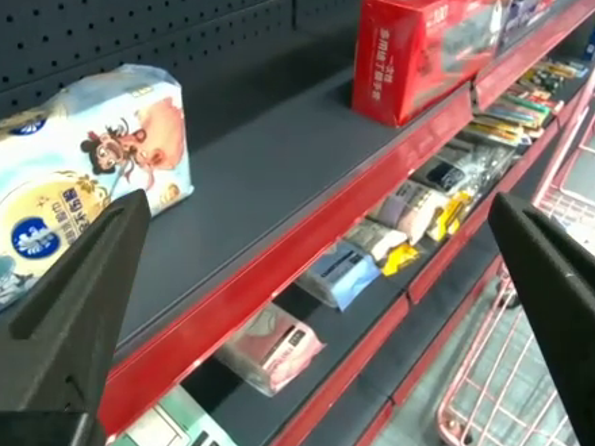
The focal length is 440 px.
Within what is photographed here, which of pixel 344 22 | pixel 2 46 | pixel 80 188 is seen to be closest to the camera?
pixel 80 188

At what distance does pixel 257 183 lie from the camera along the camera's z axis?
1.339 feet

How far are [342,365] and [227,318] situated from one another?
0.47m

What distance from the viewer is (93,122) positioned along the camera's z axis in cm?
29.3

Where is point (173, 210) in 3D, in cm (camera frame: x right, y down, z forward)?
(-10.8, -1.1, 38.2)

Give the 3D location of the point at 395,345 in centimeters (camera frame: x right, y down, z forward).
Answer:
(26.5, 33.5, 121.8)

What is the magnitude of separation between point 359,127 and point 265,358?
41.1 centimetres

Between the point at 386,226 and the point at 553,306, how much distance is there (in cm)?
84.1

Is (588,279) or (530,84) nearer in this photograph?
(588,279)

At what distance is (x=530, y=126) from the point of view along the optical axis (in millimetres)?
1247

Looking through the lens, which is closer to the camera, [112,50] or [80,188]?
[80,188]

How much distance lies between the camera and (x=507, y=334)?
4.516 feet

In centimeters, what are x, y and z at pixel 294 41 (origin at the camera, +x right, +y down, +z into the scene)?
(-0.7, -28.7, 70.0)

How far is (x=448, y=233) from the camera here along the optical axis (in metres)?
0.97

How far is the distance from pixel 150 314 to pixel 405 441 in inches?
40.94

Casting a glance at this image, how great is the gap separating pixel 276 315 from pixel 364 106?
409 millimetres

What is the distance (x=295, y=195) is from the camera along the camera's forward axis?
39.3cm

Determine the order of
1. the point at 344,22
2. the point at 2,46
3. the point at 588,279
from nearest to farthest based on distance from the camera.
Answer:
1. the point at 588,279
2. the point at 2,46
3. the point at 344,22

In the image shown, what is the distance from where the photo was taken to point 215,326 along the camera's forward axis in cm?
32.6

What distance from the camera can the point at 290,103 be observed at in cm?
53.0

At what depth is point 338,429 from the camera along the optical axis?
1061mm

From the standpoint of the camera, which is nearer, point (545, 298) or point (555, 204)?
point (545, 298)

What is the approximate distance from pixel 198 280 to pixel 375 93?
0.29m
